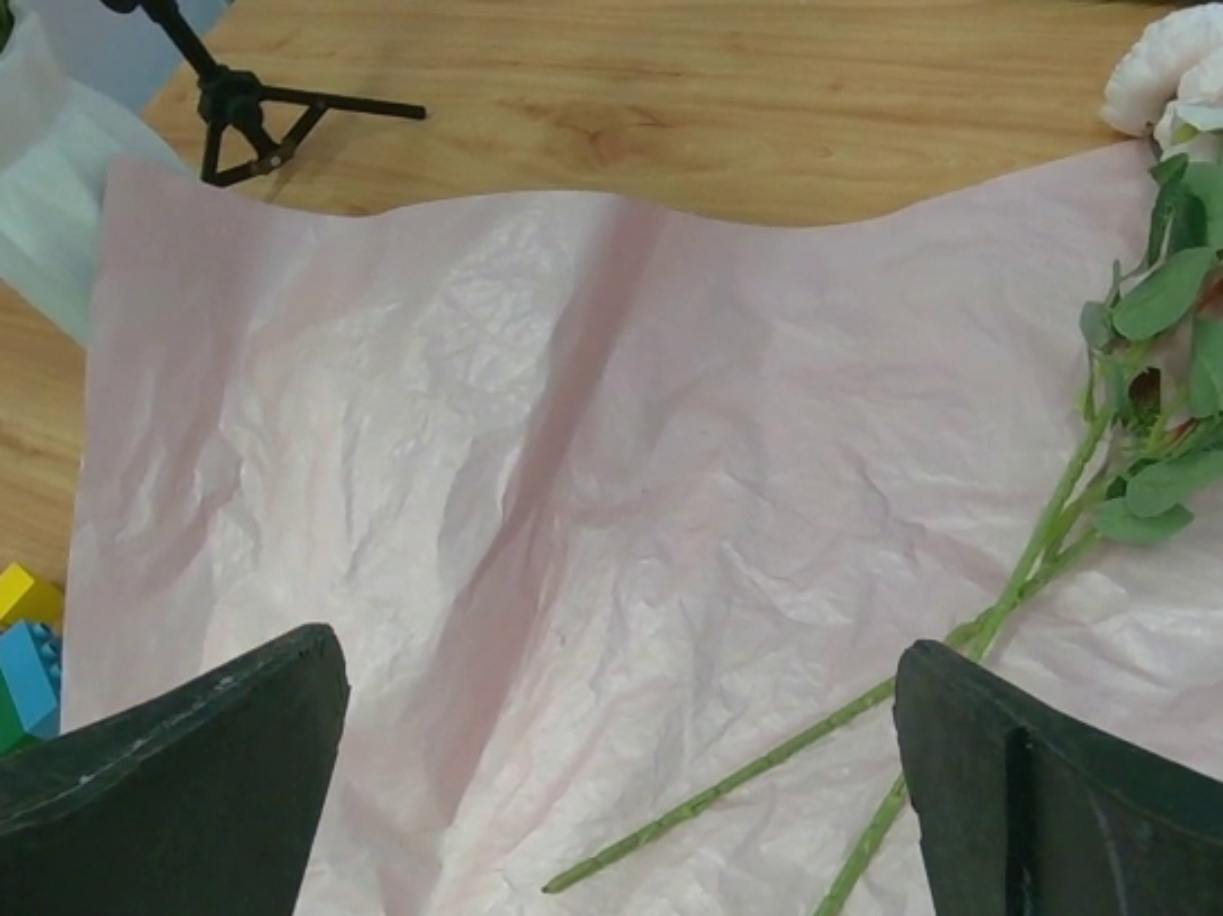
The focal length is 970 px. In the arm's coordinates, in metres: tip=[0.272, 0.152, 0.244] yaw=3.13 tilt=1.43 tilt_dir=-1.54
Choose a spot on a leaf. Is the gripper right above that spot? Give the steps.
Leaf: at (1163, 297)
Where the gripper would land: (815, 908)
Offset right in the picture ≈ 0.153 m
Offset up in the picture ≈ 0.193 m
Picture right, in the arm's axes = (cos(yaw), sin(yaw)) = (cos(3.13), sin(3.13)) = (-1.000, 0.012)
Picture up, in the arm's axes = (-sin(yaw), cos(yaw)) = (-0.012, -1.000)
Move = offset right · picture right + offset up · picture up = 0.153 · (-1.000, 0.012) + 0.193 · (-0.012, -1.000) = (-0.155, -0.191) m
Target = tip + move = (0.272, 0.152) + (-0.155, -0.191) = (0.117, -0.039) m
Length of the move = √((-0.155)² + (-0.191)²) = 0.246 m
Lined up (within 0.02 m)? 0.246 ≥ 0.02, so no
